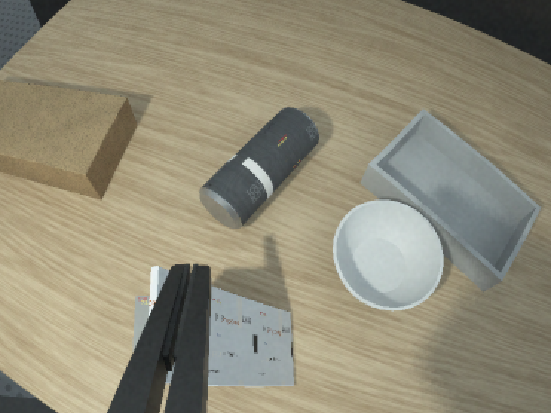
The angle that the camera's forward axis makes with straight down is 27 deg.
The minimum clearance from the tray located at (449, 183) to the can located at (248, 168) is 5.8 centimeters.
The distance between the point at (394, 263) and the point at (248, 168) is 17.0 centimeters.
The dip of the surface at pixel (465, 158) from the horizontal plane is 88 deg.
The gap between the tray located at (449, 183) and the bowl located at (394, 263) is 0.7 centimeters.
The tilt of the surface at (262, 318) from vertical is 33 deg.
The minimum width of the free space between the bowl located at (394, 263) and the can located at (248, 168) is 7.1 centimeters.
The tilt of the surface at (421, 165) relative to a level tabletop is 0 deg.
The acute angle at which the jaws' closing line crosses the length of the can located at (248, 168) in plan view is 51 deg.
